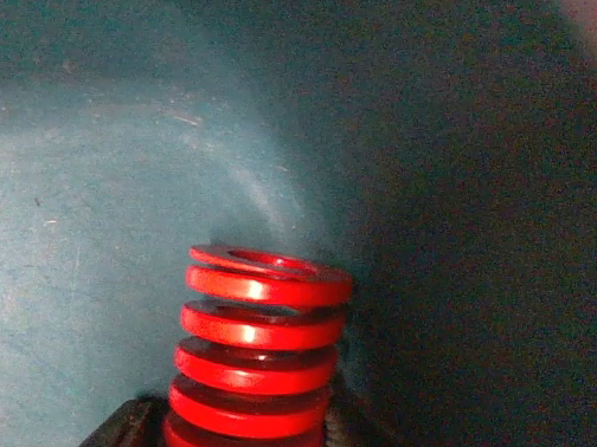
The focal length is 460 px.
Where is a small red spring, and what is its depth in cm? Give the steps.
Position in the image: (250, 393)
Edges: (170, 390), (324, 416)
Span in pixels = √((324 - 170)² + (416 - 390)²) = 156 px
Actual span ≈ 2.6 cm
Depth = focal length · actual span / span in pixels = 460 · 2.6 / 156 = 7.7 cm
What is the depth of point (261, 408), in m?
0.07
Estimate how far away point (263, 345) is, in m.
0.07
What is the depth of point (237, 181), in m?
0.10
